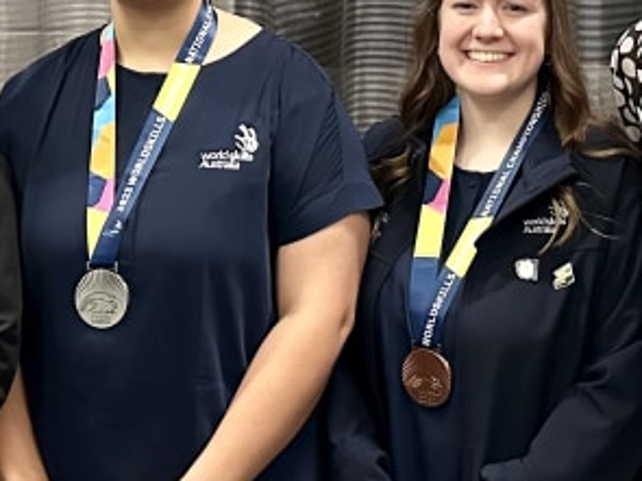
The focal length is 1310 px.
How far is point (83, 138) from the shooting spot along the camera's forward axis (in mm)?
1710

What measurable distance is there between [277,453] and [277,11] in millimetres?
839

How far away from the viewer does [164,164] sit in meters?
1.66

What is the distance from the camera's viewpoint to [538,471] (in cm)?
162

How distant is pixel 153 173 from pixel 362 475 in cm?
47

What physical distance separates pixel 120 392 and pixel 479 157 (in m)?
0.56

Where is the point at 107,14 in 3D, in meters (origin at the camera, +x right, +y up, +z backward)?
(-0.36, 0.38, -2.16)

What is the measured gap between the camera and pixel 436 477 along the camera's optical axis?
1.70m

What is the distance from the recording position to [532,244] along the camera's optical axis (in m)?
1.68

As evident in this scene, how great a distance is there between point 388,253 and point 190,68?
0.36 m

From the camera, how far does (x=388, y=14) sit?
2.17 m

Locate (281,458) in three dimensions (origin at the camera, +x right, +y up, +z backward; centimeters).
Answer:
(-5, -28, -172)

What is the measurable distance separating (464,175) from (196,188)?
36cm

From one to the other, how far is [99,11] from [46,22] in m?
0.09

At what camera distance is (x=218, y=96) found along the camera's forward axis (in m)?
1.69

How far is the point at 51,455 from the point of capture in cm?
170

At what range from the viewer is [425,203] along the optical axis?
1.75m

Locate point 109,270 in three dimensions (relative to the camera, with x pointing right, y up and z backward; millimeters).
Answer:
(-264, -38, -1637)
